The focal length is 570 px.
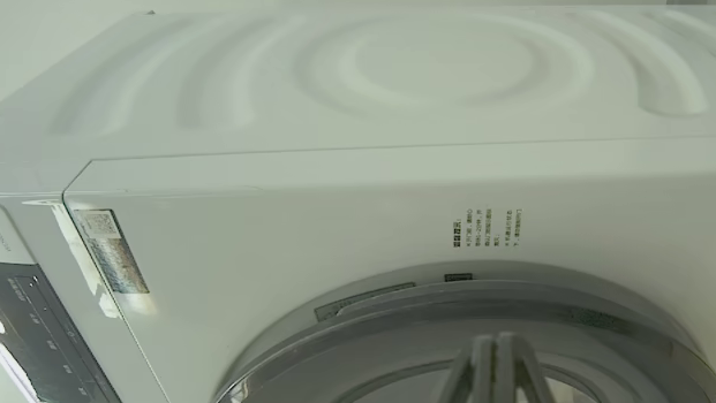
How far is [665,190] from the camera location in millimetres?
347

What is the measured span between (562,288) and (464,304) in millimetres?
67

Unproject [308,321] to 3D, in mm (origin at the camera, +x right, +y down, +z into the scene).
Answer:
(-33, 83, 406)

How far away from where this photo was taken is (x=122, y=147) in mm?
420

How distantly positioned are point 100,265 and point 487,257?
24.5cm

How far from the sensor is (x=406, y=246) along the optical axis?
38.8cm

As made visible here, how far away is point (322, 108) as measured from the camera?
1.457 ft

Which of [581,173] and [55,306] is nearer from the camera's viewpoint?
[581,173]

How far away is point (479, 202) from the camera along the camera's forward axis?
1.198 feet

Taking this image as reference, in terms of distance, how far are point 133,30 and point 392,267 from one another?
0.415m

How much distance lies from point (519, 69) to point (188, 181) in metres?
0.288

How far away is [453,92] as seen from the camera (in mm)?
457

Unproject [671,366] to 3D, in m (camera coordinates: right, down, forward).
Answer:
(0.225, 0.119, 0.368)

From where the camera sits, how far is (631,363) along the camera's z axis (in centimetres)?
37.7

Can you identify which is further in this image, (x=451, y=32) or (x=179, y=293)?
(x=451, y=32)

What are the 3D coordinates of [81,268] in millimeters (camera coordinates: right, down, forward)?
(-169, 44, 403)

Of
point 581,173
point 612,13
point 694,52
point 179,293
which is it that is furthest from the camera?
point 612,13

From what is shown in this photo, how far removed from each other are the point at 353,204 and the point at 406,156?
0.046 metres

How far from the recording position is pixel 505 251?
38.3 centimetres

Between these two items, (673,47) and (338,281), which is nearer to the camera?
(338,281)

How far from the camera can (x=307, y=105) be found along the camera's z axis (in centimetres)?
44.8

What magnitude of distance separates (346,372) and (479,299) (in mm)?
113

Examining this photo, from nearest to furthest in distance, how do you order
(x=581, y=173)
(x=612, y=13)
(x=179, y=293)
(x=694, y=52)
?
(x=581, y=173)
(x=179, y=293)
(x=694, y=52)
(x=612, y=13)
